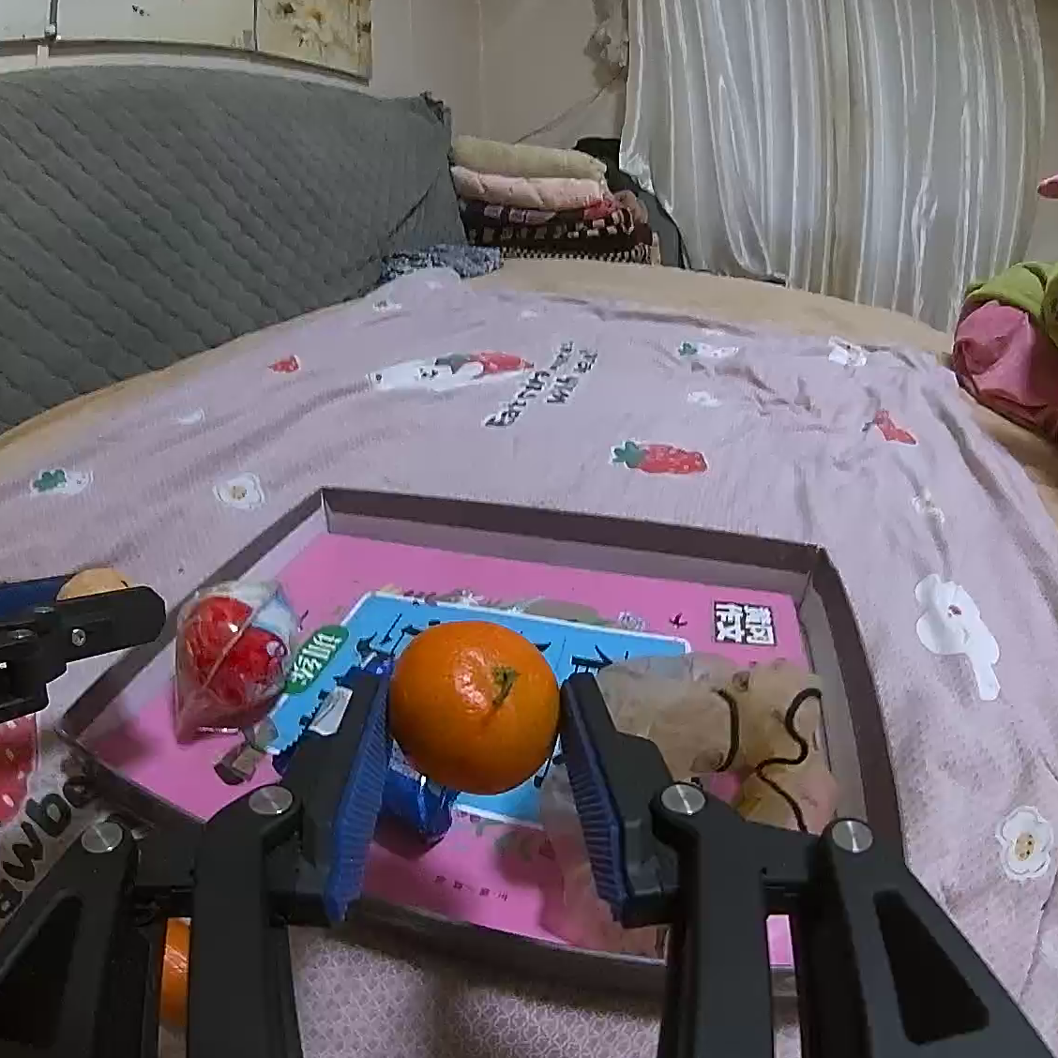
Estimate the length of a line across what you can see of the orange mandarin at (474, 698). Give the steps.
Physical span ≈ 3.5 cm
Opposite edges: (468, 792), (480, 621)
Span in the image = √((480 - 468)² + (792 - 621)²) = 171 px
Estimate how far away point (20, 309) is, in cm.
53.1
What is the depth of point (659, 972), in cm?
11.0
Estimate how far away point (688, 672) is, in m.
0.16
